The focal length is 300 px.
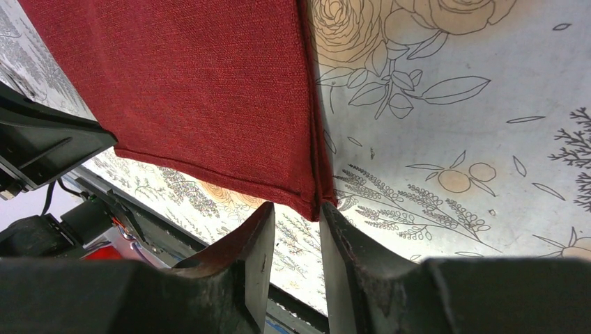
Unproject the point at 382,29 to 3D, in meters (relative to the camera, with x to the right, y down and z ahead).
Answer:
(0.028, -0.047, 0.100)

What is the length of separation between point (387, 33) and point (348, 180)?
7.1cm

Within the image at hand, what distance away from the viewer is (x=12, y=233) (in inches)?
17.02

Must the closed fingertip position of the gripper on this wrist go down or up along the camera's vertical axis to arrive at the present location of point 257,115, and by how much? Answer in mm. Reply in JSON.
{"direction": "up", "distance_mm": 47}

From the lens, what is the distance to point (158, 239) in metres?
0.450

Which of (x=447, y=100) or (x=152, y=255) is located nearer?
(x=447, y=100)

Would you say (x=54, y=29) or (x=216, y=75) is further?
(x=54, y=29)

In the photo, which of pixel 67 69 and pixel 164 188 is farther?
pixel 164 188

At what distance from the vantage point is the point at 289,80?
0.132 meters

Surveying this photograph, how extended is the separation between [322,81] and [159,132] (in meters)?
0.162

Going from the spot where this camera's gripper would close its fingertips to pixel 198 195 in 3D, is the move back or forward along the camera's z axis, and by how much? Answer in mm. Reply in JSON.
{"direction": "forward", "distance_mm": 123}

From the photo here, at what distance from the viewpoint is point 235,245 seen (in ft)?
0.291

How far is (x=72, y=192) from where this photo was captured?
1.864ft

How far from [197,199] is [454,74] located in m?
0.239

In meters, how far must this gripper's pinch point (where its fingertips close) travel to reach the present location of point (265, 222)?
0.039

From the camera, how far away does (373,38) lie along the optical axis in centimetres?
10.4

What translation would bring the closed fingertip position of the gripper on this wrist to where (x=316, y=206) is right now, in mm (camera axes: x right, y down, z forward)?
(10, 1, 15)

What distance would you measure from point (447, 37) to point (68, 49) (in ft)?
0.886

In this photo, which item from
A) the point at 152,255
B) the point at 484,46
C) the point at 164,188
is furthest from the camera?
the point at 152,255

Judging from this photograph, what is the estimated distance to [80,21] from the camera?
0.208 m

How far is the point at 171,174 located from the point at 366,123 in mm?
218

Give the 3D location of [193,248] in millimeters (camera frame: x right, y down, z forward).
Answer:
(-131, 97, 374)

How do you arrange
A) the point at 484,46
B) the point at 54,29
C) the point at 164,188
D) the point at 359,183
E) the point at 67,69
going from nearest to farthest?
the point at 484,46 < the point at 359,183 < the point at 54,29 < the point at 67,69 < the point at 164,188

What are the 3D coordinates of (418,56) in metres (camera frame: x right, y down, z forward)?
(0.039, -0.037, 0.098)

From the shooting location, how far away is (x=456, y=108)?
0.100 m

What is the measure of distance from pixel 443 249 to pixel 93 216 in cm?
54.4

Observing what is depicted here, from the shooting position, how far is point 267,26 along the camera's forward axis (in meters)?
0.122
